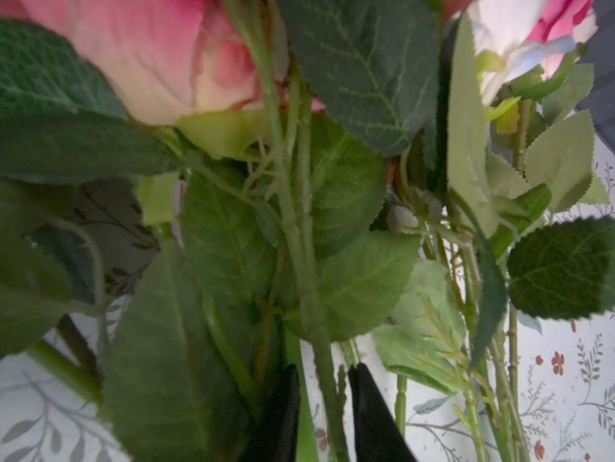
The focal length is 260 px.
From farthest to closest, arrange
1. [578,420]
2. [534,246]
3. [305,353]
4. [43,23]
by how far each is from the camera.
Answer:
[578,420] > [305,353] > [534,246] > [43,23]

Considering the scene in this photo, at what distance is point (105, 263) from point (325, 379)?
97mm

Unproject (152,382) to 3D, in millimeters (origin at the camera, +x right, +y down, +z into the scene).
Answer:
(-41, 38, 72)

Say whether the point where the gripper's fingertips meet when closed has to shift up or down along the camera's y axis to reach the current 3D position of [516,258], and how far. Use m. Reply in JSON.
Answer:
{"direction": "up", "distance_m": 0.041}

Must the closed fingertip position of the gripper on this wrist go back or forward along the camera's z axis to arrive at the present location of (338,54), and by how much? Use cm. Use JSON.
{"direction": "back", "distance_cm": 3.0}

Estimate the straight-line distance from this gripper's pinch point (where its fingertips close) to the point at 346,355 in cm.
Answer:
3.9

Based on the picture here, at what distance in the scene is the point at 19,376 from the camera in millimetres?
98

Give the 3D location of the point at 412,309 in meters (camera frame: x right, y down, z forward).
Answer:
(0.045, 0.031, 0.108)

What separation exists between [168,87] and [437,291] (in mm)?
115

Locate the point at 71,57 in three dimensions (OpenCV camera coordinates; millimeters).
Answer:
(-58, -40, 68)

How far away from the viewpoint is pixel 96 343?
0.344 feet

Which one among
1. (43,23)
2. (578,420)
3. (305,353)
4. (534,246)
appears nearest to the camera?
(43,23)

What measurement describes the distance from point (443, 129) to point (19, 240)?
12.8cm

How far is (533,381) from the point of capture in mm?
177

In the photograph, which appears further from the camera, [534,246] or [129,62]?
[534,246]

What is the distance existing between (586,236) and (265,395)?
0.370 ft

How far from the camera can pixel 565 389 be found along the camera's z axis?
0.187 meters

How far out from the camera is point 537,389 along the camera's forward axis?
0.581 feet

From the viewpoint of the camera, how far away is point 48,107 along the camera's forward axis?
0.225ft

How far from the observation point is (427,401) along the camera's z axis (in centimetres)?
14.7

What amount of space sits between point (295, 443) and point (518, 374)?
0.181 m

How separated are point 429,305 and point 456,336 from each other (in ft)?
0.074

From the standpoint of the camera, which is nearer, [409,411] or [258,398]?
[258,398]

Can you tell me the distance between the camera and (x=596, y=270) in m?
0.071

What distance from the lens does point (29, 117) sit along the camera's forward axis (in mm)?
67

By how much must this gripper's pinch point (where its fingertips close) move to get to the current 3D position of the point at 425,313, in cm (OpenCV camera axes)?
(4.5, -1.8, 1.4)
